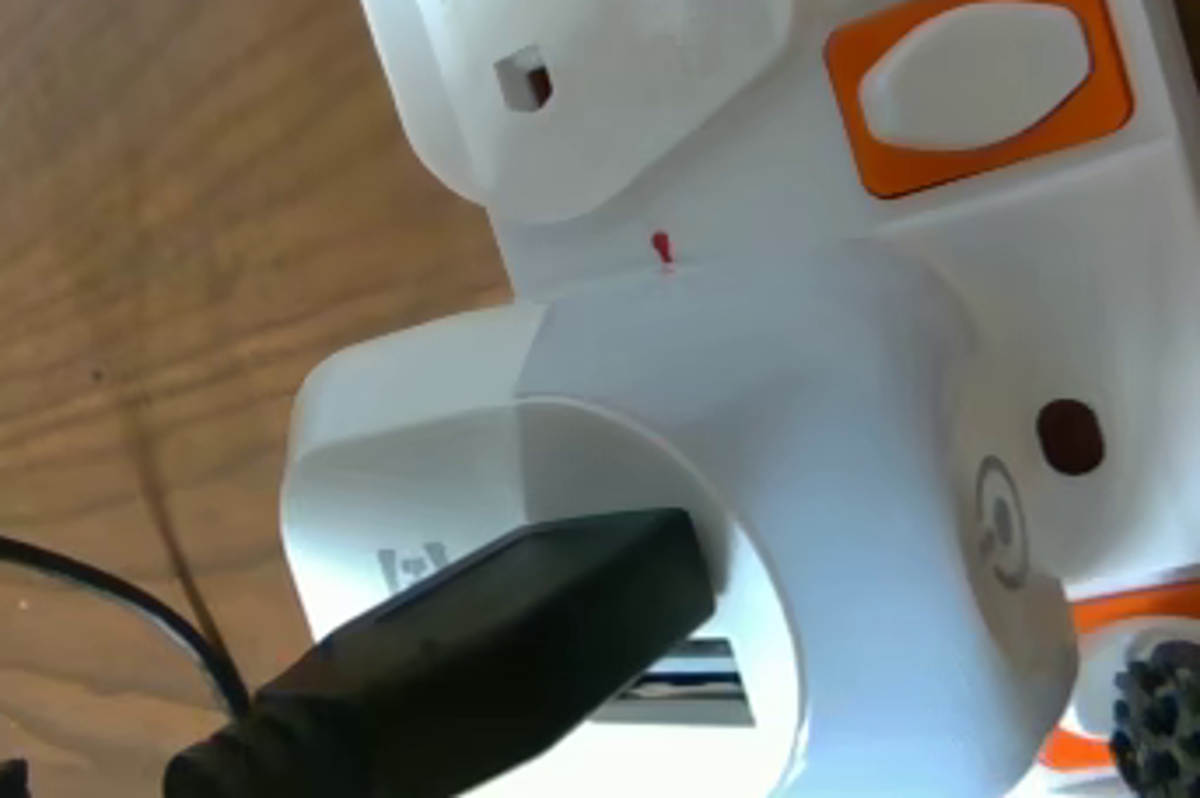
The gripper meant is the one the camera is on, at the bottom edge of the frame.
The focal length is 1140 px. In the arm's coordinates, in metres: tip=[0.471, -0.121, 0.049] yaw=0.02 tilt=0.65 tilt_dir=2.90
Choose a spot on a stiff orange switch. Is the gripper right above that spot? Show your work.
Stiff orange switch: pixel (984, 78)
Where the gripper would land: (530, 766)
Offset right in the image ~ 0.022 m
Offset up in the image ~ 0.057 m
Image right, in the arm's axes = (cos(yaw), sin(yaw)) = (cos(0.02), sin(0.02)) = (1.000, 0.020)
Image up, in the arm's axes = (-sin(yaw), cos(yaw)) = (-0.020, 1.000)
Move = offset right * image right + offset up * image up = 0.022 * (1.000, 0.020) + 0.057 * (-0.020, 1.000) = (0.021, 0.057) m
Target = tip + move = (0.471, -0.121) + (0.021, 0.057) = (0.492, -0.064) m
Length of the move = sqrt(0.021**2 + 0.057**2) = 0.061 m
Lined up (within 0.02 m)? 0.061 >= 0.02, so no
